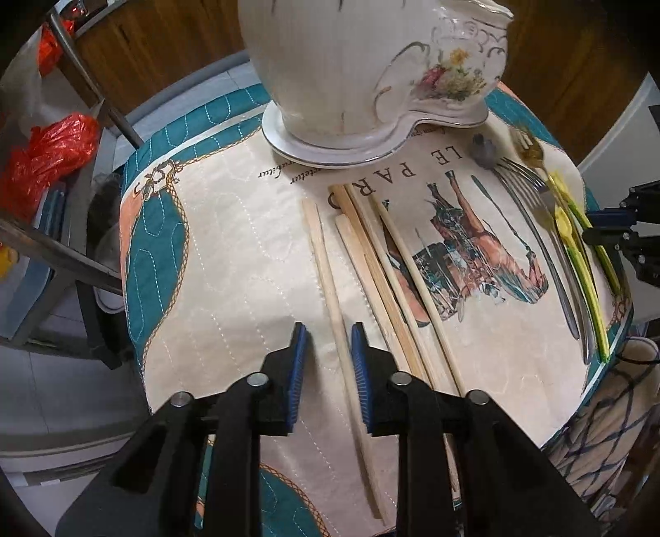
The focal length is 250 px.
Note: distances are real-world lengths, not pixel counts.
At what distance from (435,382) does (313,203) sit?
0.403 ft

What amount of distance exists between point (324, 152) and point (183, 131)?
5.05 inches

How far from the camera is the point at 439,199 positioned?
147 mm

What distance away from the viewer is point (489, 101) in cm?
18.1

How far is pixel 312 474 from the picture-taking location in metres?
0.103

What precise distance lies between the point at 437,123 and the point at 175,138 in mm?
202

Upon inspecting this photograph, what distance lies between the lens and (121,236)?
15.7 centimetres

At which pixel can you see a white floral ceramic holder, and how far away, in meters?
[370,69], 0.077 meters

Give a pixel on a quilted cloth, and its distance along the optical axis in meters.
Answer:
[231,248], 0.142 meters

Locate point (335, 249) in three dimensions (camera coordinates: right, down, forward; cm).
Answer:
(0.5, -1.2, 14.0)

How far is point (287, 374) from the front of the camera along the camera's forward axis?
8.1 centimetres

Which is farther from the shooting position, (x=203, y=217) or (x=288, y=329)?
(x=203, y=217)

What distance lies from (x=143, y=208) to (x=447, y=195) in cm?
21.9

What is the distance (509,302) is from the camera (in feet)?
0.409

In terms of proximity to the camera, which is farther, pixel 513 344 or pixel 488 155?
pixel 488 155

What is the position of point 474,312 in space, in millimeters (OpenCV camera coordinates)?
(83, 23, 125)

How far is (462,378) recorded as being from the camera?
11.5cm

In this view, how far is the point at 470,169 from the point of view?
0.509 ft
